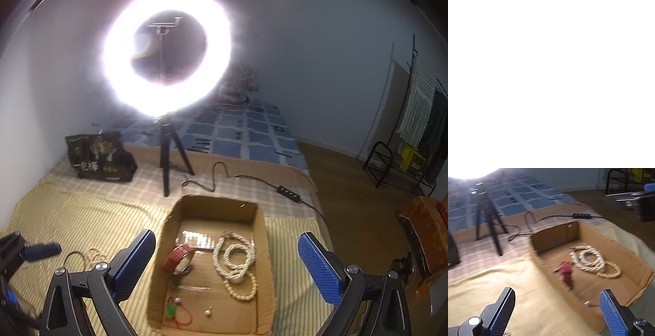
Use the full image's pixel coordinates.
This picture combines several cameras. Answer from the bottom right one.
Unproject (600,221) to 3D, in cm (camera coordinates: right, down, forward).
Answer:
(18.4, -11.3, 55.2)

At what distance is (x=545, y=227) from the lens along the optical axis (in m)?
0.52

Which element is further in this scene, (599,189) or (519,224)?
(599,189)

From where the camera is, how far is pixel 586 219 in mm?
572

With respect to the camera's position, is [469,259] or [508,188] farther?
[508,188]

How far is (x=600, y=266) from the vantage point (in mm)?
349

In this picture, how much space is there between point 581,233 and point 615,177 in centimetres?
192.6

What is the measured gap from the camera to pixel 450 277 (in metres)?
0.34

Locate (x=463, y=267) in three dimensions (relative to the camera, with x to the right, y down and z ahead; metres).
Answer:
(-0.239, 0.042, 0.368)

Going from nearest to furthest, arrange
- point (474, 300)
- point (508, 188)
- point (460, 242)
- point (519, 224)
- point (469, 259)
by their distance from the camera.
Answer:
1. point (474, 300)
2. point (469, 259)
3. point (460, 242)
4. point (519, 224)
5. point (508, 188)

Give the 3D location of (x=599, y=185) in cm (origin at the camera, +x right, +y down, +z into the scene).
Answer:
(71.4, -100.4, 208.3)

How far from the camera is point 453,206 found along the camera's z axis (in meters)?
0.77

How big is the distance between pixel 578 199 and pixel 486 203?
1517 mm

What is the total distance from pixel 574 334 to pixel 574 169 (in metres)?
1.99

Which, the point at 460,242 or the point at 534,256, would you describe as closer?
the point at 534,256

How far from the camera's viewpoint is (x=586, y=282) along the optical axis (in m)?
0.33

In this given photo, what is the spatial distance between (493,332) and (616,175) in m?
2.31

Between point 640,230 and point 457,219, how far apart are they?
4.470 feet

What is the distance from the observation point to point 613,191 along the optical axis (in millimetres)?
1921

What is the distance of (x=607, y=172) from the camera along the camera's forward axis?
78.69 inches

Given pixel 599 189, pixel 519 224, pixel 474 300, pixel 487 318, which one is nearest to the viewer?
pixel 487 318

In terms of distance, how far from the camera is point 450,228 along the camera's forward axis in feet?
1.79

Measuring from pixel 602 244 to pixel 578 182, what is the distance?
5.953 ft
